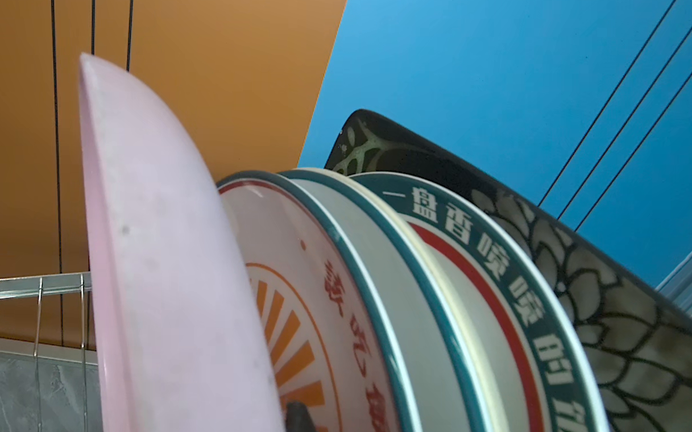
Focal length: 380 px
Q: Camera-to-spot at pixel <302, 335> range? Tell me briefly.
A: Approximately 14.7 cm.
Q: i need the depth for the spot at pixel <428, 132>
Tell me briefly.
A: Estimated at 47.5 cm.
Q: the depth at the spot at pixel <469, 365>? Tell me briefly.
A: About 10.7 cm.
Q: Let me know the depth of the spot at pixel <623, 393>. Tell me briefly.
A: I'd estimate 14.7 cm.
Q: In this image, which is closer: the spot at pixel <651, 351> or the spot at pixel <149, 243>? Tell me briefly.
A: the spot at pixel <149, 243>
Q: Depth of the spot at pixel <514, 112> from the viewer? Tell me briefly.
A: About 48.6 cm.
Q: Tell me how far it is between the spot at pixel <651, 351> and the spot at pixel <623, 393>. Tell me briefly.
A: 1.7 cm or so.
